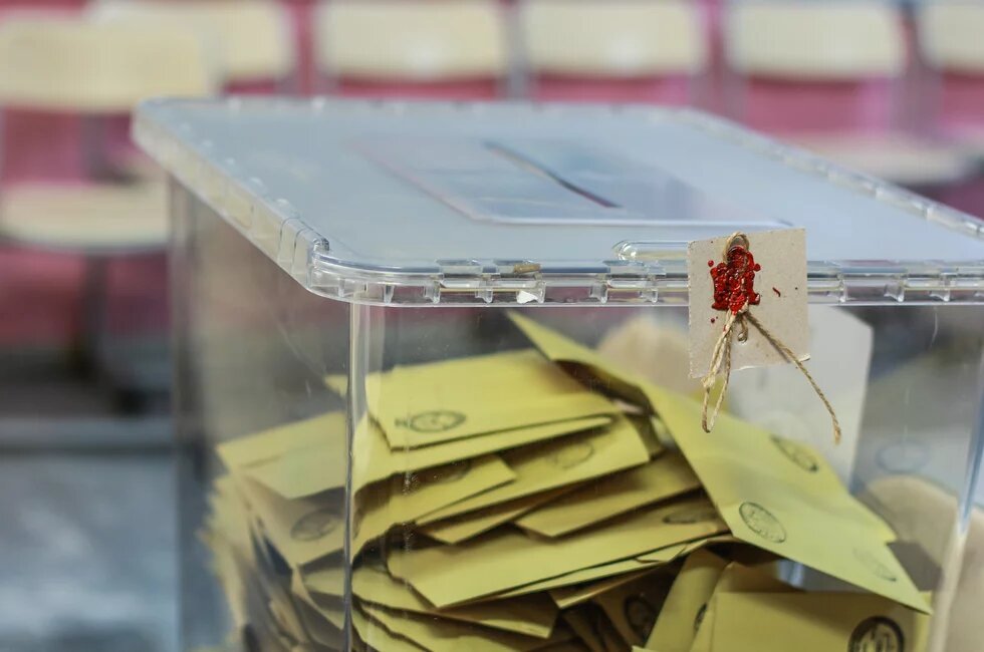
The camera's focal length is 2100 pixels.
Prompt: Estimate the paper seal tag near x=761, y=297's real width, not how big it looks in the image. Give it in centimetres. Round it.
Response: 5 cm

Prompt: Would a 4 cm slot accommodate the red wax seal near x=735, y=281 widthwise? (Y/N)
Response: Y

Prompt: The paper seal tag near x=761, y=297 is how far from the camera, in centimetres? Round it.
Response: 79 cm

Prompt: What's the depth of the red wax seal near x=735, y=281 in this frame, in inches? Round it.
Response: 31 in

